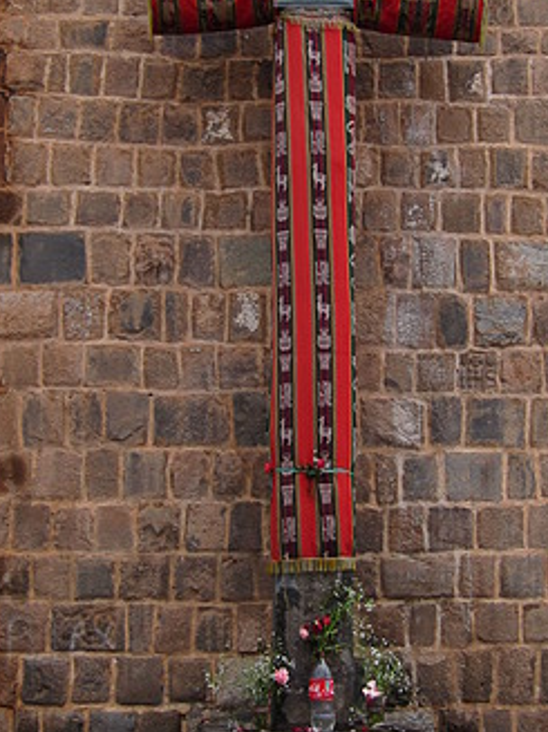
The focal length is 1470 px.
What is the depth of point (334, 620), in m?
5.566
